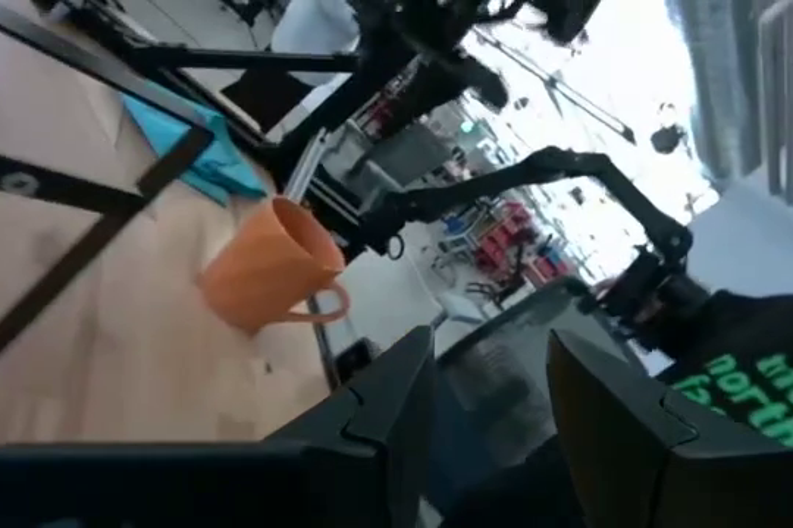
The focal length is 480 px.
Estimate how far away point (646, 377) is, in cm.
7.8
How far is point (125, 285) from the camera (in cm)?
34.2
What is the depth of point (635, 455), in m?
0.066
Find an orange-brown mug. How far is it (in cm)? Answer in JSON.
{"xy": [278, 264], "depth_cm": 39.2}
